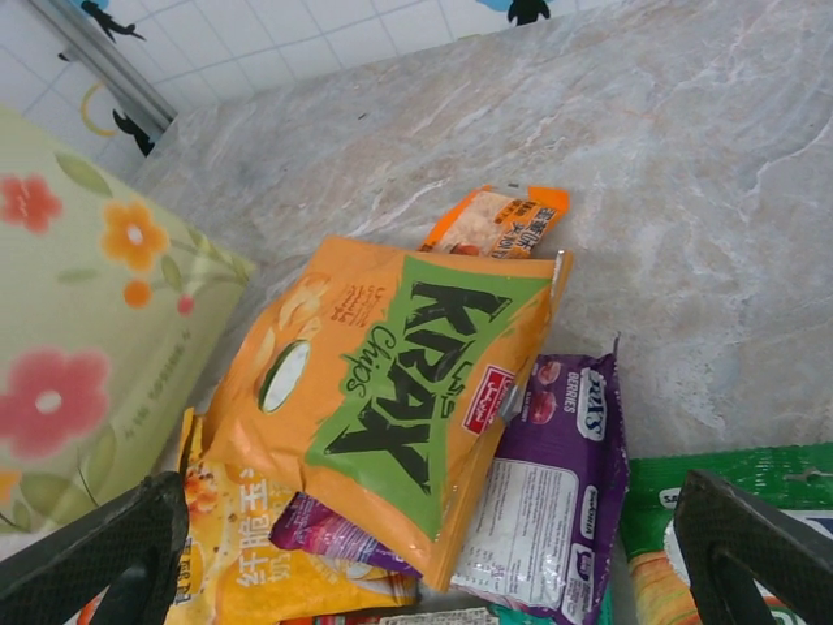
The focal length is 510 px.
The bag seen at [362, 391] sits 152 millimeters from the gripper's fingertips.
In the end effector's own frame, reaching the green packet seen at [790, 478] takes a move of 139 millimeters right, 70 millimeters down and 78 millimeters forward.
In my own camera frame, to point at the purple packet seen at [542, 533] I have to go down.
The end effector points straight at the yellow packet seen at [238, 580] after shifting 97 millimeters left and 163 millimeters down.
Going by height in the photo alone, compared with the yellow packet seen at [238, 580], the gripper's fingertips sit higher.
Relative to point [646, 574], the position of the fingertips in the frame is higher.
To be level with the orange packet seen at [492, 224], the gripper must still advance 254 millimeters.
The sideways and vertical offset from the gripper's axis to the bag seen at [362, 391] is 32 millimeters left and 67 millimeters down.
